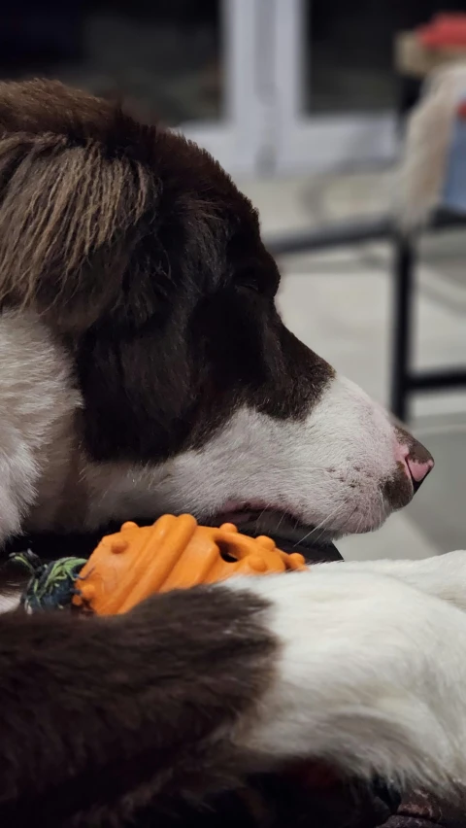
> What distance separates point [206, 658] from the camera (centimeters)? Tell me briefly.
Depth: 65.7 cm.
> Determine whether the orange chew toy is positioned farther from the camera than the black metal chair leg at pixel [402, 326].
No.
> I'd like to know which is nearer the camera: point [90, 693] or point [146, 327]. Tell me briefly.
It looks like point [90, 693] is nearer.
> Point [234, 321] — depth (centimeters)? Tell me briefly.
The depth is 84.1 cm.
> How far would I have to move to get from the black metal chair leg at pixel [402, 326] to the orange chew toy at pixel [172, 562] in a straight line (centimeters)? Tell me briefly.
Just about 136.0 cm.
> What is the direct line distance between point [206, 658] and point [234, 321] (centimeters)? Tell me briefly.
Around 25.4 cm.
